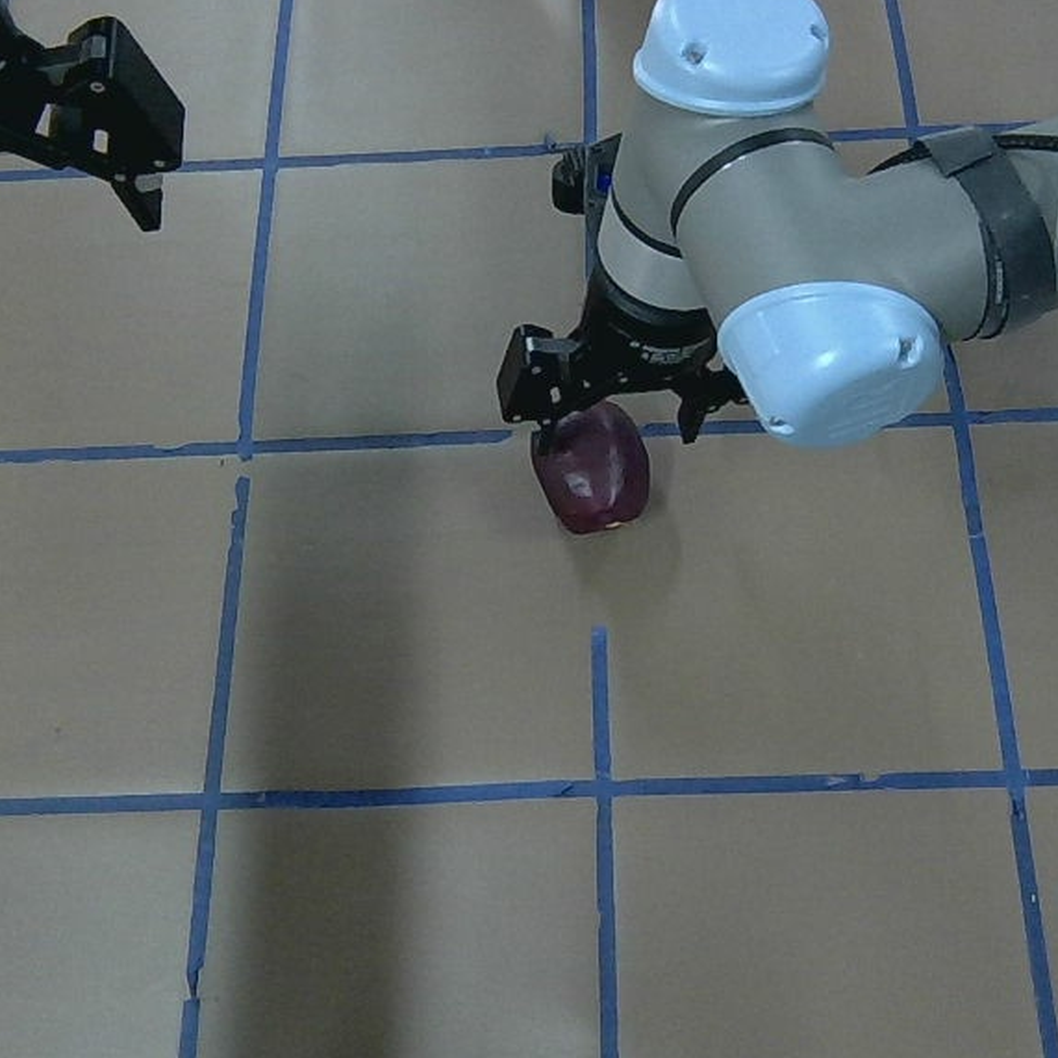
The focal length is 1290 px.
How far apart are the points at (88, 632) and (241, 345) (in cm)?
22.7
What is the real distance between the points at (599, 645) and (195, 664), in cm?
26.0
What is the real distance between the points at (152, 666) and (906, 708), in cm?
47.8
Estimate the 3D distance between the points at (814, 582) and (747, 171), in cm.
38.8
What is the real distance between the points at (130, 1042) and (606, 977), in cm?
27.6
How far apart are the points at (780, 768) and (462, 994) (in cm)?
22.9
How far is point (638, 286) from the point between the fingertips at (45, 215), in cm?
26.7
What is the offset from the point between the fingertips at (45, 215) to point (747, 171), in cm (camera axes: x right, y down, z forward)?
29.1, -1.0, -3.9
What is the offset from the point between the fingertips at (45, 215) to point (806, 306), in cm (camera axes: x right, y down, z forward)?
30.9, 4.6, -6.7
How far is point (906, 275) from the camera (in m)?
0.49
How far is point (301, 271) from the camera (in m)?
0.95
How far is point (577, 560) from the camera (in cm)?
84.6
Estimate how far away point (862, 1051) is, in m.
0.72
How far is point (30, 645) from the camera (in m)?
0.84
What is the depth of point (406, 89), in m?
1.02
